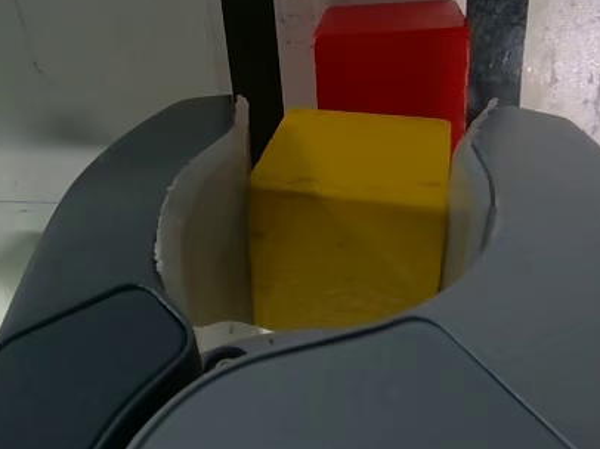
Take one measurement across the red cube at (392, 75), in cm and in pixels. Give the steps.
True size: about 4.0 cm
Edge pixels: (315, 75), (467, 75)
Apparent size = 467 - 315 = 152 px
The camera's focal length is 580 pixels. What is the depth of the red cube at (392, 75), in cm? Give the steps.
Distance = focal length * true size / apparent size = 580 * 4.0 / 152 = 15.3 cm
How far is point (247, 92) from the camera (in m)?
0.210
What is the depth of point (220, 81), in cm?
21.1
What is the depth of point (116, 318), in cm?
7.1
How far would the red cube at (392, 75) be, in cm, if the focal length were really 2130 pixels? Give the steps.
Distance = focal length * true size / apparent size = 2130 * 4.0 / 152 = 56.1 cm
